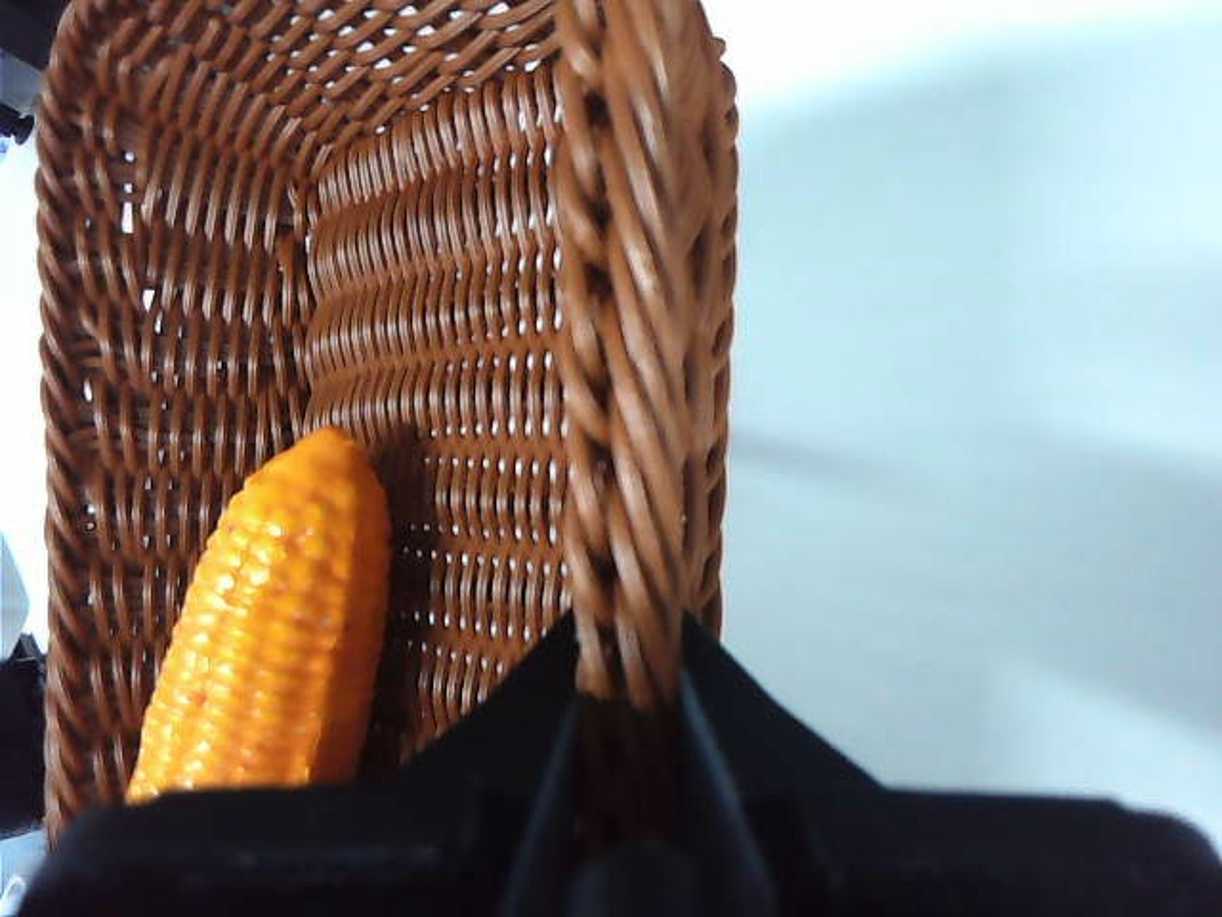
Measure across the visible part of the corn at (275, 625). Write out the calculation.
Physical size ≈ 4.2 cm
Edge pixels: (184, 604), (381, 650)
Apparent size = sqrt((381 - 184)^2 + (650 - 604)^2) = 202 px
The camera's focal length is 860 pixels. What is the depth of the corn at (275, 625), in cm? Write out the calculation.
Depth = focal length * physical size / apparent size = 860 * 4.2 / 202 = 17.9 cm
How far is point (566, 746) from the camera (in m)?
0.096
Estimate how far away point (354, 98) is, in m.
0.223
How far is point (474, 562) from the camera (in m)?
0.196
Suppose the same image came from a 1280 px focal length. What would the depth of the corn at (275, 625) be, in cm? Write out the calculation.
Depth = focal length * physical size / apparent size = 1280 * 4.2 / 202 = 26.6 cm
